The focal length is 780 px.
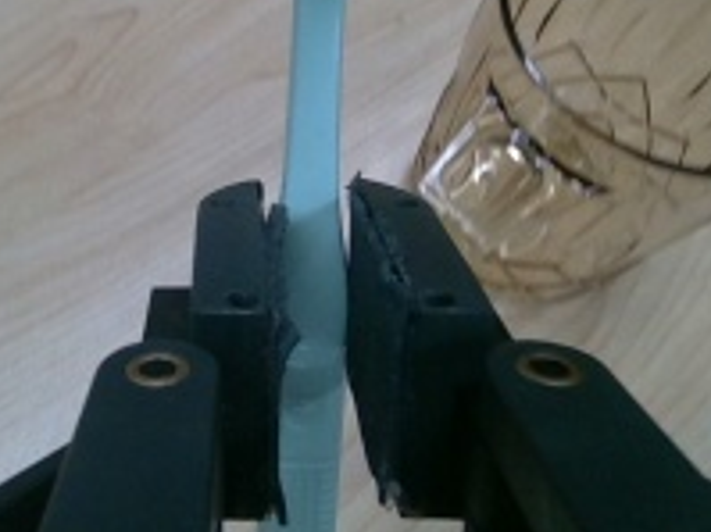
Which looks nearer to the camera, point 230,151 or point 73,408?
point 73,408

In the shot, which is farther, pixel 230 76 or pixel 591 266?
pixel 230 76

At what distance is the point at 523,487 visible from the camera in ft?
0.227

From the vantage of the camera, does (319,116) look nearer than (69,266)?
Yes

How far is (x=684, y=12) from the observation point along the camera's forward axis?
0.217m

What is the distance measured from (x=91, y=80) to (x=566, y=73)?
0.510ft

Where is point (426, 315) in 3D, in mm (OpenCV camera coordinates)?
(7, 5, 79)

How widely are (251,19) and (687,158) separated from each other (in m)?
0.148

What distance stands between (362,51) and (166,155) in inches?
3.20

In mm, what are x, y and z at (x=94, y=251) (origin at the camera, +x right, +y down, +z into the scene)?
(-81, -4, 233)

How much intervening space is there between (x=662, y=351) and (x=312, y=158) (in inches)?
7.15

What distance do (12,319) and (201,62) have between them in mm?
110

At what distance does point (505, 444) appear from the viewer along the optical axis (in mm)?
72

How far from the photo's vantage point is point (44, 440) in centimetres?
21.2

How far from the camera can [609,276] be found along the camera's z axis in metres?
0.260

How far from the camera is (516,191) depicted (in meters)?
0.192

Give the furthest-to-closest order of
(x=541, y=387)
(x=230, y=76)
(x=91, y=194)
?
1. (x=230, y=76)
2. (x=91, y=194)
3. (x=541, y=387)

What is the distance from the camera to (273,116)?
0.261 metres

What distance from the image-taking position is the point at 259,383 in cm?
7.9

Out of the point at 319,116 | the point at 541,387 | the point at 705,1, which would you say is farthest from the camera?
the point at 705,1

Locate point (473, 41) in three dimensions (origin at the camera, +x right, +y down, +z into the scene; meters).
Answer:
(0.028, -0.054, 0.188)

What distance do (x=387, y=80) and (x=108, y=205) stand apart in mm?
107

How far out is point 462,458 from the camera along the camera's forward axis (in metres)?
0.084
